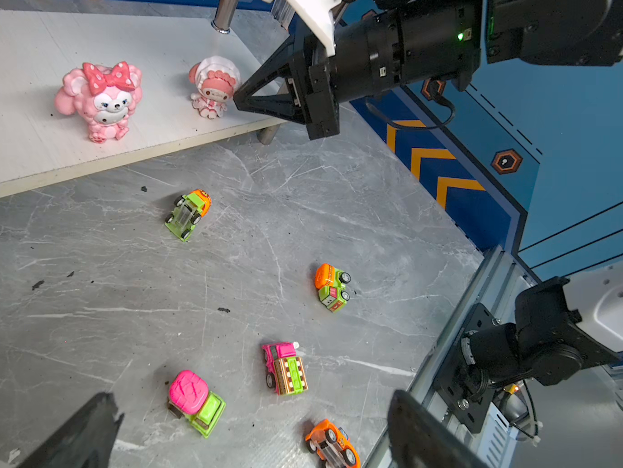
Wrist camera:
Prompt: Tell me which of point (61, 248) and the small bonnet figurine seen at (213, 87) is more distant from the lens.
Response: The small bonnet figurine seen at (213, 87).

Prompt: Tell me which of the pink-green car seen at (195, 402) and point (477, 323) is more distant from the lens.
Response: Point (477, 323).

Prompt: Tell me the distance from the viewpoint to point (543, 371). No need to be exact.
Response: 41 cm.

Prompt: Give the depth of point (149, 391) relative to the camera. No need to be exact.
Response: 24 cm.

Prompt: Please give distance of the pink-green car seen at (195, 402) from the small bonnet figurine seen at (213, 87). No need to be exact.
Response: 28 cm.

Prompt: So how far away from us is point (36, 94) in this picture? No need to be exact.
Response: 24 cm.

